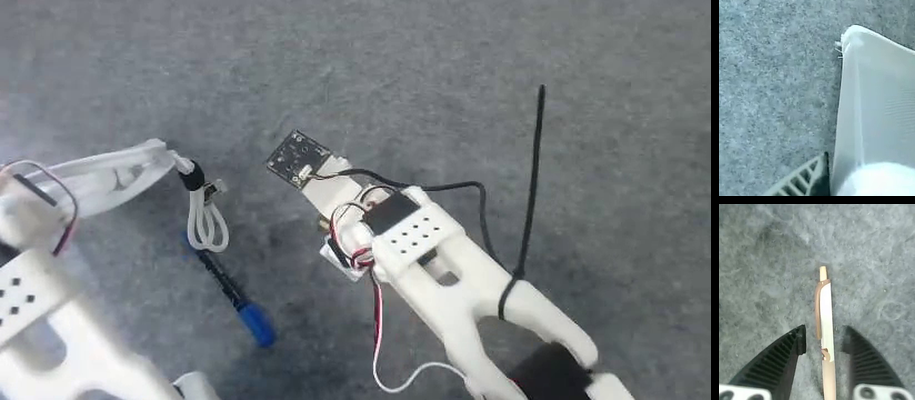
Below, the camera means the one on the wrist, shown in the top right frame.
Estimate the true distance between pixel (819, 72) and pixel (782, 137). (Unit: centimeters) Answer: Around 5.2 cm.
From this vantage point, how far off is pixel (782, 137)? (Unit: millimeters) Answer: Around 255 mm.
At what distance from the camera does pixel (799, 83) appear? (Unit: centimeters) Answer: Around 26.2 cm.
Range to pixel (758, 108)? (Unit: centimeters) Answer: Around 25.9 cm.
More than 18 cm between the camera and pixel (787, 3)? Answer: Yes.
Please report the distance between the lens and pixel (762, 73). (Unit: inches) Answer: Around 10.4 in.
